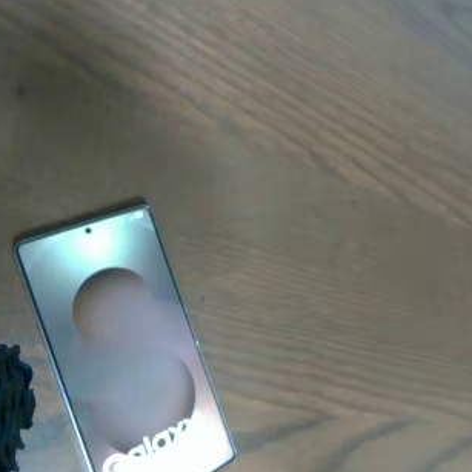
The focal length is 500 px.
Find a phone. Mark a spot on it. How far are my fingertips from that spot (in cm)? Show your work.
Where the fingertips would meet: pixel (277, 377), depth ≈ 9.5 cm
Phone: pixel (126, 358), depth ≈ 27.9 cm
Ahead = object depth - fingertip depth = 27.9 - 9.5 = 18.4 cm
Right of the fingertips ≈ -8.6 cm
Down from the fingertips ≈ 5.5 cm
Total distance = √(ahead² + right² + down²) = √(18.4² + (-8.6)² + 5.5²) = 21.0 cm
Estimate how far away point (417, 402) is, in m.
0.41
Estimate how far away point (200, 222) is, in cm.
32.9
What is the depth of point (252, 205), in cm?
35.5
